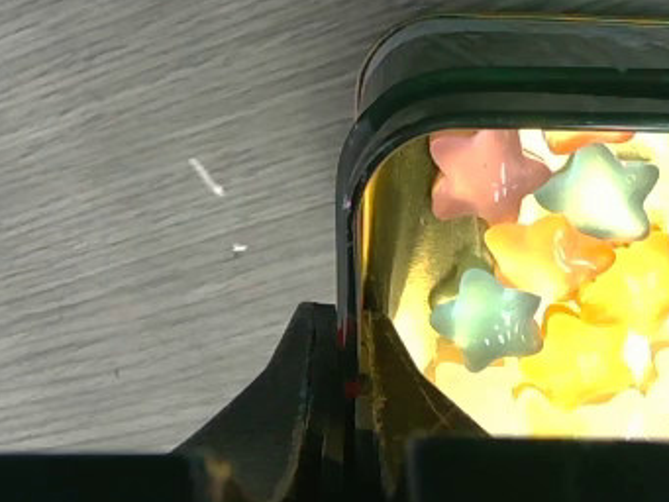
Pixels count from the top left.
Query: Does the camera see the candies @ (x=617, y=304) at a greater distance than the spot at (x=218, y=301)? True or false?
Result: false
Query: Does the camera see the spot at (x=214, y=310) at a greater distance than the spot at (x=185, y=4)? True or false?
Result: true
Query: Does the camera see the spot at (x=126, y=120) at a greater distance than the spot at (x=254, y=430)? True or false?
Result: true
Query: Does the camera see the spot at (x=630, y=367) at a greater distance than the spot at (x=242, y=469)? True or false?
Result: true
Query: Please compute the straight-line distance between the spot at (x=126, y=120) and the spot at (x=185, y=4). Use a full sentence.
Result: The 3D distance between the spot at (x=126, y=120) and the spot at (x=185, y=4) comes to 3.0 centimetres.
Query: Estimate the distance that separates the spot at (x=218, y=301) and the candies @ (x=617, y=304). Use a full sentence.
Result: Between the spot at (x=218, y=301) and the candies @ (x=617, y=304), the distance is 9.2 centimetres.
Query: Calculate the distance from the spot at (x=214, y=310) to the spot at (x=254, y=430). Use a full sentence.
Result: Measured point to point, the spot at (x=214, y=310) and the spot at (x=254, y=430) are 10.4 centimetres apart.
